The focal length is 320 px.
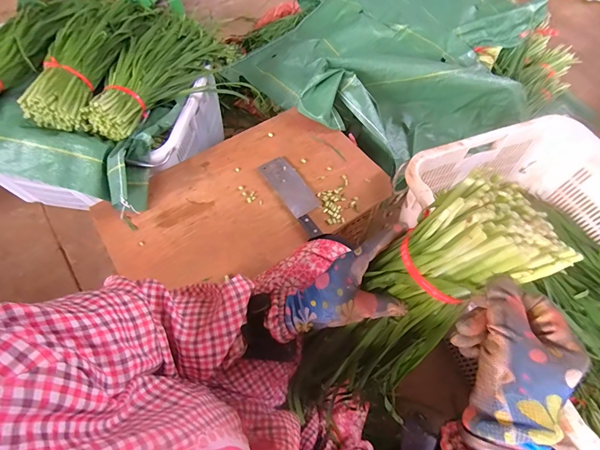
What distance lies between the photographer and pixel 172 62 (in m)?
0.77

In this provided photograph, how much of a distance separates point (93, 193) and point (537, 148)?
1.09m

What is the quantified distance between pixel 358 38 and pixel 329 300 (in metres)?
1.15

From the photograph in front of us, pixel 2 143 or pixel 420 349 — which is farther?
pixel 2 143

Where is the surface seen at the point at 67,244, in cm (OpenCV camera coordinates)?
(-71.9, 6.1, 100.4)

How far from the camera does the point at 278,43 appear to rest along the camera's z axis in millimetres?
1299

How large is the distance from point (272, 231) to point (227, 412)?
413 mm

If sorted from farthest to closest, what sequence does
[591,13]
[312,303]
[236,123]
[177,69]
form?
[591,13]
[236,123]
[177,69]
[312,303]

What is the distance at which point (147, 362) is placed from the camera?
0.29 m

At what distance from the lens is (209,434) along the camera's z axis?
0.853 feet

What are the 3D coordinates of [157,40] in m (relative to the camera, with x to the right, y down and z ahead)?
(-0.349, -0.452, 0.796)

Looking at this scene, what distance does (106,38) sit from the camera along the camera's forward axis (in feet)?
2.40

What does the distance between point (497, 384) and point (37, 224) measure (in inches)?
49.34

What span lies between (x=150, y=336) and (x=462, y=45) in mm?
1285

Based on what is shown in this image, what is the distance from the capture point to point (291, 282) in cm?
47.7

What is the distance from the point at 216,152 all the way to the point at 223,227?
214 mm

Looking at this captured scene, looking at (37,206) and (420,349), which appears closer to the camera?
(420,349)

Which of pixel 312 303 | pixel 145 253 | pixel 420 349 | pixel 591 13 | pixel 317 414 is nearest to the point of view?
pixel 312 303

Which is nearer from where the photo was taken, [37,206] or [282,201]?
[282,201]

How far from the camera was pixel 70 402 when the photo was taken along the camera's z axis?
192mm

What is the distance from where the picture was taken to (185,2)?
1.56m

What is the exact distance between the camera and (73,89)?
657 mm

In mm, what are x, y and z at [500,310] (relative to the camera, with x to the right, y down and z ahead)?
(152, 65, 247)
